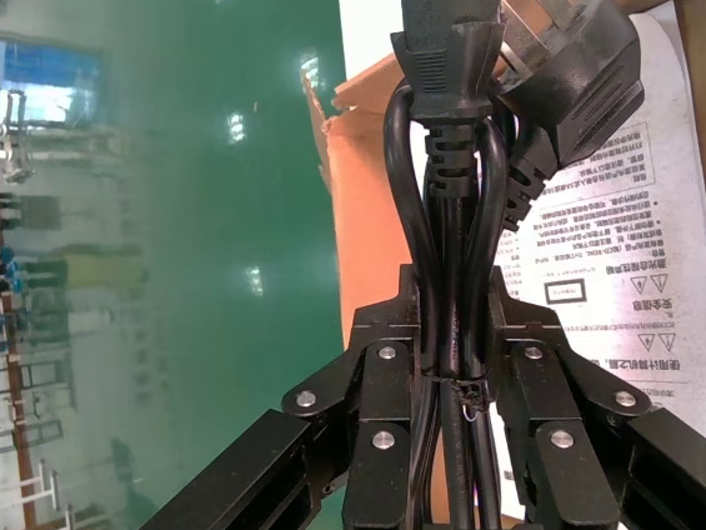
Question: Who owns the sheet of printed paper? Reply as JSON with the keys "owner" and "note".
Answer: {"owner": null, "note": "The photo can't show who owns the paper."}

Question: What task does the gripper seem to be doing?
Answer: Handling a bundled power cord

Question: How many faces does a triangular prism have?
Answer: Five faces

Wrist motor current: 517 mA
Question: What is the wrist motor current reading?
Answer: The wrist motor current is 517 mA.

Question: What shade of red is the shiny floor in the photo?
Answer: The shiny floor isn't red; it's green.

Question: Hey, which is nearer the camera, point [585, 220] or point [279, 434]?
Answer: Point [279, 434]

